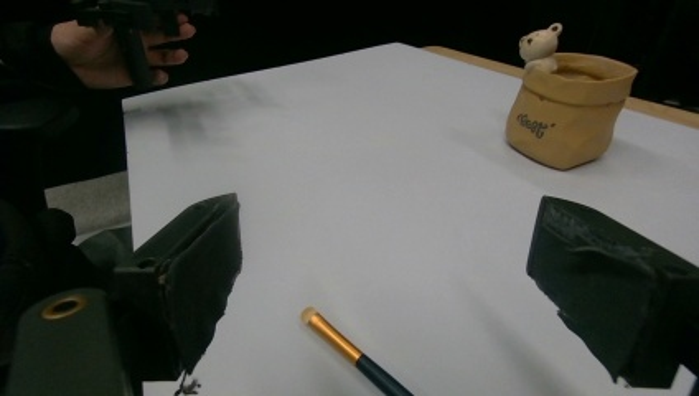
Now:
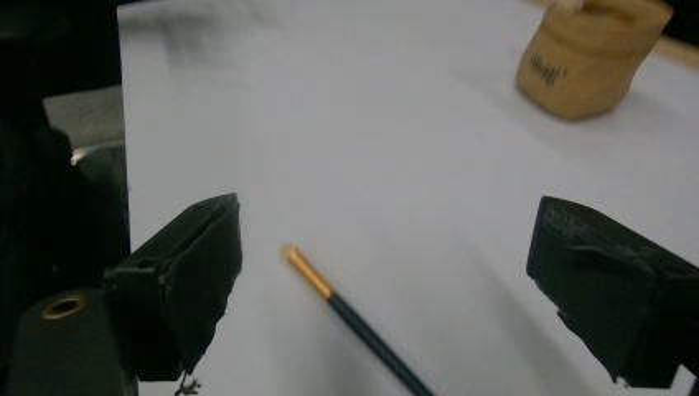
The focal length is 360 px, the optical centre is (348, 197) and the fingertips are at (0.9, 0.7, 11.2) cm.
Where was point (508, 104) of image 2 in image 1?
[501, 159]
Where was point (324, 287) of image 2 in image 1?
[353, 351]
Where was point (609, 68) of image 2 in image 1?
[592, 117]
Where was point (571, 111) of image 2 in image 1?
[563, 160]
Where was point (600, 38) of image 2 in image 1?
[582, 91]
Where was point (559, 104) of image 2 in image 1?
[551, 154]
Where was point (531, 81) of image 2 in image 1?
[521, 136]
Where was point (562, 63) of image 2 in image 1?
[548, 118]
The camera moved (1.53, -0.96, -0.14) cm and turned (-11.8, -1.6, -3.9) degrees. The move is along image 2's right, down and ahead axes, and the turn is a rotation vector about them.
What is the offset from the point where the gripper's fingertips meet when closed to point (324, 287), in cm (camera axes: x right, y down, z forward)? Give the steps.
In image 1: (353, 351)
Lens distortion: small
With the camera's turn undone = (353, 351) rotated by (11.8, 1.6, 3.9) degrees = (355, 270)
Parallax in x = 355 - 324 = 31 px
Pixels from centre = 355 - 348 = 7 px
Depth = (focal length × move right - pixels from centre × move ahead) / parallax = (360 × 1.53 - 7 × (-0.14)) / 31 = (550.8 - (-0.98)) / 31 = 551.78 / 31 = 17.8 cm
Right of the camera = (x - centre x) × depth / focal length = (324 - 348) × 17.8 / 360 = -1.2 cm
Down from the camera = (y - centre y) × depth / focal length = (287 - 197) × 17.8 / 360 = 4.5 cm
From the fingertips = (right, down, depth) - fingertips = (-1.2, 4.5, 17.8) - (0.9, 0.7, 11.2) = (-2.1, 3.8, 6.6) cm
Between the fingers? no
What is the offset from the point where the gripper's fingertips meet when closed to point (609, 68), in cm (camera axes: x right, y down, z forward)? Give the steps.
In image 1: (592, 117)
Lens distortion: small
With the camera's turn undone = (592, 117) rotated by (11.8, 1.6, 3.9) degrees = (632, 51)
Parallax in x = 632 - 609 = 23 px
Pixels from centre = 632 - 348 = 284 px
Depth = (focal length × move right - pixels from centre × move ahead) / parallax = (360 × 1.53 - 284 × (-0.14)) / 23 = (550.8 - (-39.76)) / 23 = 590.56 / 23 = 25.7 cm
Right of the camera ≈ 18.8 cm
Down from the camera ≈ -9.3 cm
From the fingertips = (right, down, depth) - fingertips = (18.8, -9.3, 25.7) - (0.9, 0.7, 11.2) = (17.9, -10.0, 14.5) cm
Between the fingers? no
